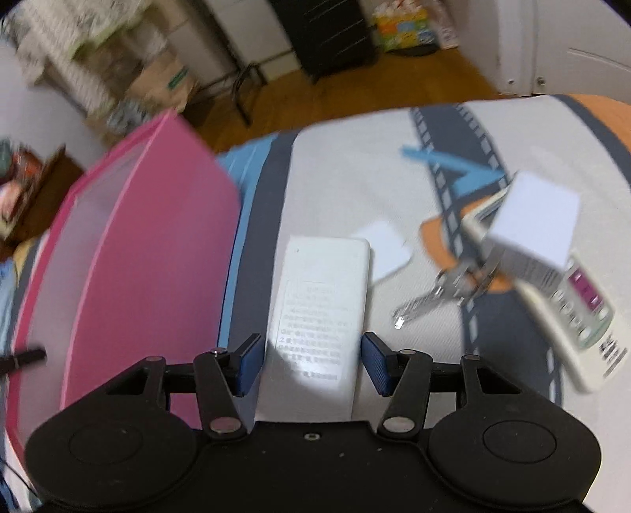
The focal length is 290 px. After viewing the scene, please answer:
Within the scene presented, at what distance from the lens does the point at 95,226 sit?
0.29m

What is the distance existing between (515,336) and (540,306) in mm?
23

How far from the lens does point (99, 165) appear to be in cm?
23.7

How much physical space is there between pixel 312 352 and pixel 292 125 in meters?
1.12

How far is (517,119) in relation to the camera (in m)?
0.20

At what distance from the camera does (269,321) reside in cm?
19.7

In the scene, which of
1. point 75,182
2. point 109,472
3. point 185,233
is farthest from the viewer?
point 75,182

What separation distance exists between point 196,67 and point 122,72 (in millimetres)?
451

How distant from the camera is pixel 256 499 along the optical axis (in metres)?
0.04

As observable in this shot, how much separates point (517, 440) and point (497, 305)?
0.397 ft

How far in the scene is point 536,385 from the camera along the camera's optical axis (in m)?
0.12

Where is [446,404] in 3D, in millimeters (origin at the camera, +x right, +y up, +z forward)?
(67, -64, 125)

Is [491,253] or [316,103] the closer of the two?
[491,253]

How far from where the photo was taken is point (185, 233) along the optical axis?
0.19 meters

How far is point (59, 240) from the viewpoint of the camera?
0.805ft

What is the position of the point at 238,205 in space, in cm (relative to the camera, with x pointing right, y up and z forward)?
(-6.7, 6.3, 25.7)

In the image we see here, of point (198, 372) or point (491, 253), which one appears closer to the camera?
point (198, 372)

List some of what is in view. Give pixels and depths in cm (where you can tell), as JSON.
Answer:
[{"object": "white power bank", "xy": [317, 311]}, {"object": "pink box", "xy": [130, 260], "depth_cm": 14.6}, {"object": "white cube charger", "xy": [536, 225], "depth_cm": 11.4}, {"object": "remote", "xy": [571, 311]}, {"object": "white card", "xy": [384, 248], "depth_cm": 18.9}]
